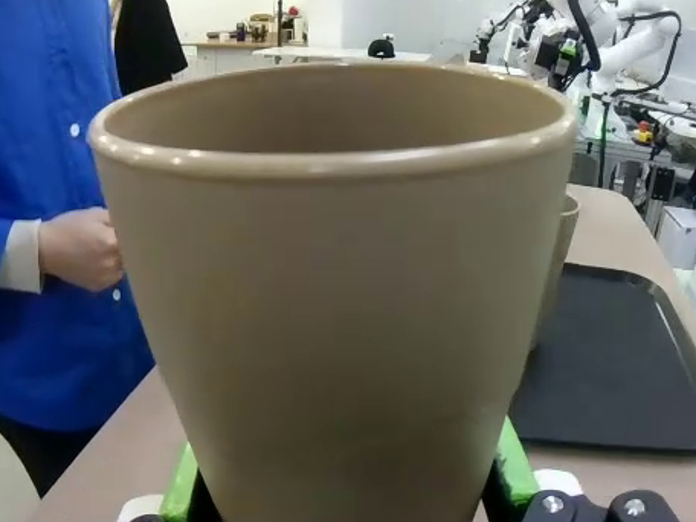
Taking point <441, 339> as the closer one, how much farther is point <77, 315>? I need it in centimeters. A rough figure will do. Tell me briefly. by 53 centimeters
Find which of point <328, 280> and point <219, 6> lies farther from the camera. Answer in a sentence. It's point <219, 6>.
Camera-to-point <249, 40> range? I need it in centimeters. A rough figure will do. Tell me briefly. Close to 439 centimeters.
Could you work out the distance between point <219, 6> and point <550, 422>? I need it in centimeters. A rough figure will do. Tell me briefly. About 493 centimeters.
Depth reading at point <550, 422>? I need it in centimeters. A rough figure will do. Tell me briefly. 44 centimeters, roughly.
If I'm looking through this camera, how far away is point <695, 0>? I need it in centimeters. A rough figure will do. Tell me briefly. Maybe 363 centimeters.
